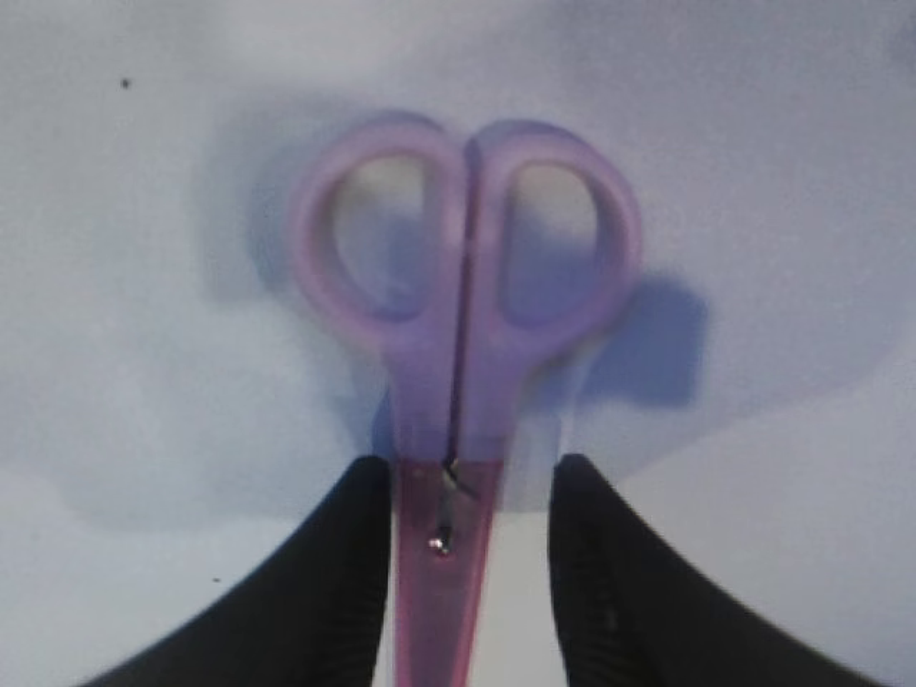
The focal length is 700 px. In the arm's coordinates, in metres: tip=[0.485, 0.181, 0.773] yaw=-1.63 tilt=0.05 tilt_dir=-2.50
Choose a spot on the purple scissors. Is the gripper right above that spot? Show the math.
Purple scissors: at (460, 358)
Where the gripper would land: (471, 489)
Error right in the image ~ -0.002 m
Error up in the image ~ 0.026 m
Image right, in the arm's axes = (cos(yaw), sin(yaw)) = (cos(-1.63), sin(-1.63)) = (-0.059, -0.998)
Image up, in the arm's axes = (-sin(yaw), cos(yaw)) = (0.998, -0.059)
Move = error right * image right + error up * image up = -0.002 * (-0.059, -0.998) + 0.026 * (0.998, -0.059) = (0.026, 0.000) m
Goal = tip + move = (0.485, 0.181) + (0.026, 0.000) = (0.511, 0.181) m
Distance to move = sqrt(0.026**2 + 0.000**2) = 0.026 m
Lined up (within 0.02 m)? 0.026 >= 0.02, so no
